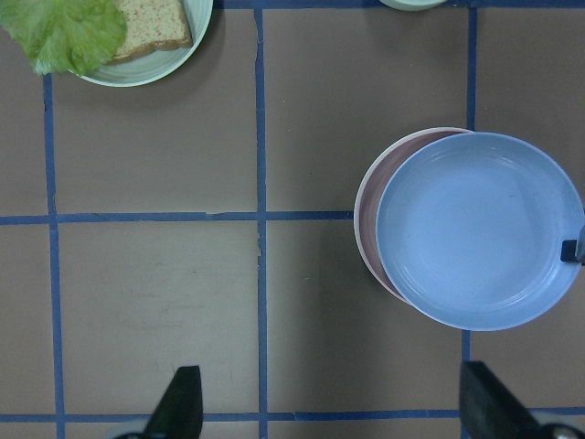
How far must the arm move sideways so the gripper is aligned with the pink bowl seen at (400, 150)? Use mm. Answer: right: 101 millimeters
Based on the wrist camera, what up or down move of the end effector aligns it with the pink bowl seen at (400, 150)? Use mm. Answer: up: 100 millimeters
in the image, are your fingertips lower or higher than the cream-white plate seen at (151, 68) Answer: lower
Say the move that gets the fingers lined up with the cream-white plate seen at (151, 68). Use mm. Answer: left: 176 millimeters, up: 192 millimeters
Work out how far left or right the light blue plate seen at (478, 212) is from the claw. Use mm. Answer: right: 180 millimeters
